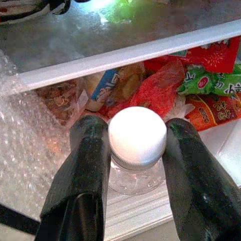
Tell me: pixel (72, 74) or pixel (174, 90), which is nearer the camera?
pixel (72, 74)

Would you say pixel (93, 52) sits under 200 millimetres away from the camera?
nope

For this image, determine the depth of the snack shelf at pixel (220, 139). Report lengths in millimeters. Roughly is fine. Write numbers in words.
six hundred thirty millimetres

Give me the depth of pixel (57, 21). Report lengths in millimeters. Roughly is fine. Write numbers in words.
four hundred twenty-two millimetres

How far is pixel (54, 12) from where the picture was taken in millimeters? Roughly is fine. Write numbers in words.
four hundred twenty-eight millimetres

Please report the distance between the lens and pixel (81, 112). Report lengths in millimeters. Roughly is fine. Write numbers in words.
four hundred twenty-one millimetres

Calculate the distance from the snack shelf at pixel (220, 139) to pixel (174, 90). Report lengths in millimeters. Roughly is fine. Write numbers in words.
three hundred fourteen millimetres

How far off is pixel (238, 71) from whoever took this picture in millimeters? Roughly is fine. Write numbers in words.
four hundred eleven millimetres

